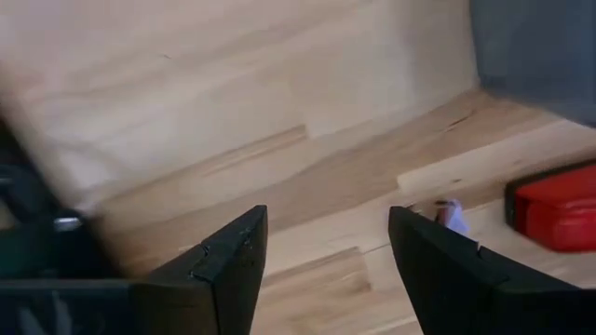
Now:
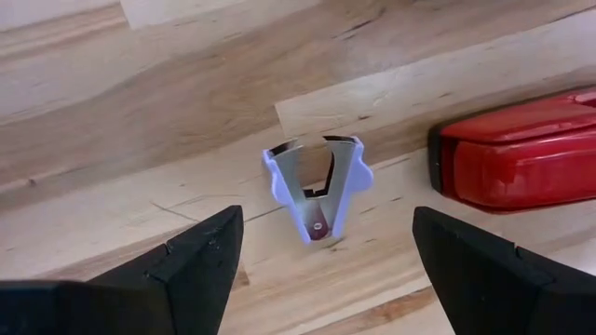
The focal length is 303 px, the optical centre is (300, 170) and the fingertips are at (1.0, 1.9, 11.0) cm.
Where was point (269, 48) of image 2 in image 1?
[395, 142]
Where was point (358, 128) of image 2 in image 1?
[453, 188]
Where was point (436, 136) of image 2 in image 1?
[511, 192]
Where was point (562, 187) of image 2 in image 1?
out of view
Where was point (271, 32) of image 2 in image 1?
[398, 131]
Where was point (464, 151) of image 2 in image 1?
[534, 209]
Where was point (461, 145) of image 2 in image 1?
[533, 205]
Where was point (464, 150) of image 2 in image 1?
[534, 208]
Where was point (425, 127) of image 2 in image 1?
[501, 184]
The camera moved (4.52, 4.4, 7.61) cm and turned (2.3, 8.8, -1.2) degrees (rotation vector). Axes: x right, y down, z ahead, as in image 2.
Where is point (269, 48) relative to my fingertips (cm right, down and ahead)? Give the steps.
Same point in image 1: (395, 142)
Lens distortion: small
With the camera's turn undone = (395, 142) rotated by (-2.3, -8.8, 1.2) degrees = (346, 156)
Shift in y = 156 - 48 = 108 px
Pixels from centre = 156 - 170 = -14 px
Depth = (focal length × move down - pixels from centre × move ahead) / shift = (303 × 4.4 - (-14) × 7.61) / 108 = (1333.2 - (-106.54)) / 108 = 1439.74 / 108 = 13.3 cm
Right of the camera = (x - centre x) × depth / focal length = (269 - 300) × 13.3 / 303 = -1.4 cm
Down from the camera = (y - centre y) × depth / focal length = (48 - 170) × 13.3 / 303 = -5.4 cm
From the fingertips = (right, down, depth) - fingertips = (-1.4, -5.4, 13.3) - (1.0, 1.9, 11.0) = (-2.4, -7.3, 2.3) cm
Is that point where the fingertips would close? no
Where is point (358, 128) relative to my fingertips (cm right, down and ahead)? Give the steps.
Same point in image 1: (453, 188)
Lens distortion: small
With the camera's turn undone = (453, 188) rotated by (-2.3, -8.8, 1.2) degrees = (398, 201)
Shift in y = 201 - 128 = 73 px
Pixels from centre = 201 - 170 = 31 px
Depth = (focal length × move down - pixels from centre × move ahead) / shift = (303 × 4.4 - 31 × 7.61) / 73 = (1333.2 - 235.91) / 73 = 1097.29 / 73 = 15.0 cm
Right of the camera = (x - centre x) × depth / focal length = (358 - 300) × 15.0 / 303 = 2.9 cm
Down from the camera = (y - centre y) × depth / focal length = (128 - 170) × 15.0 / 303 = -2.1 cm
From the fingertips = (right, down, depth) - fingertips = (2.9, -2.1, 15.0) - (1.0, 1.9, 11.0) = (1.9, -4.0, 4.0) cm
Is that point where the fingertips would close? no
